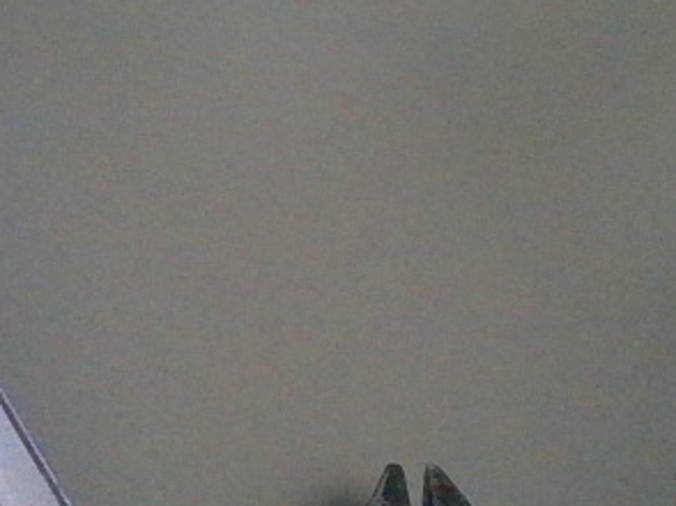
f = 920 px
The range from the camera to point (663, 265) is 6.0 in.
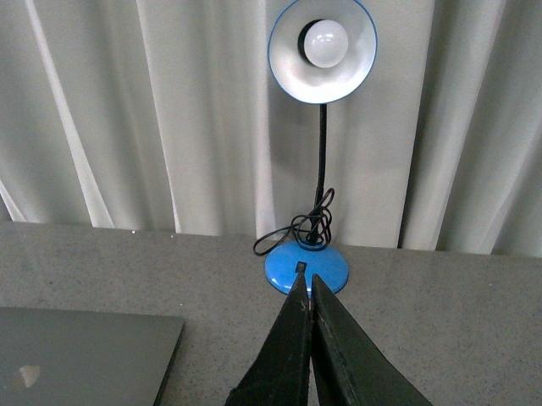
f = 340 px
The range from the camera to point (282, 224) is 24.6 in.
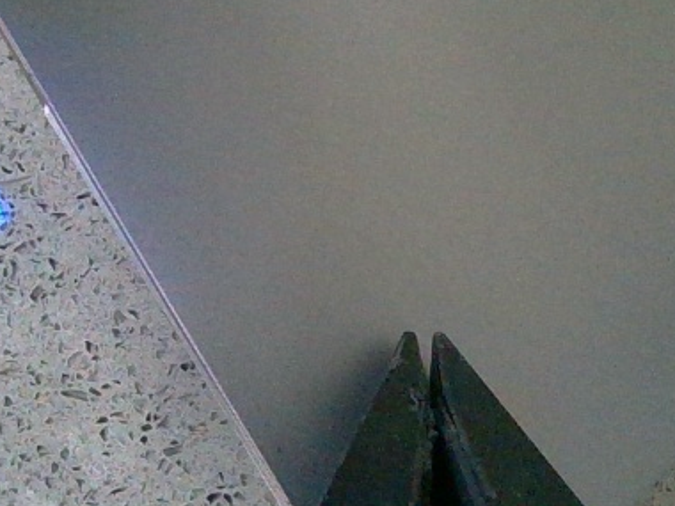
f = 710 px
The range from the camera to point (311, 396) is 4.1 in.
